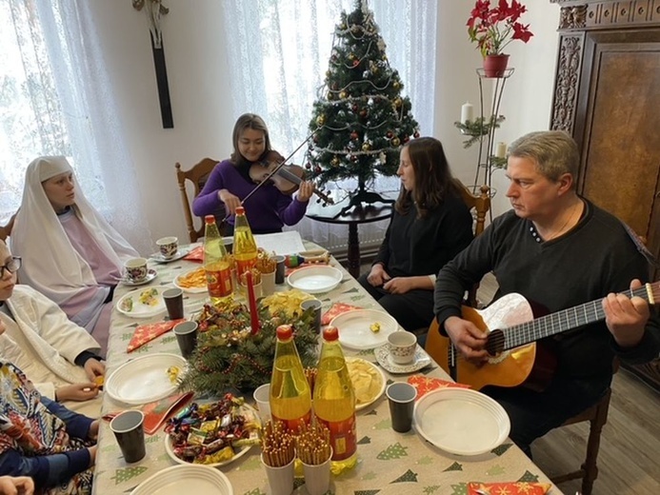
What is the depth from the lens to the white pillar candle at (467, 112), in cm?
310.2
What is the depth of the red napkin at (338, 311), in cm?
152.5
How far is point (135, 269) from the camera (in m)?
1.834
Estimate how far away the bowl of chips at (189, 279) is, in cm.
178.0
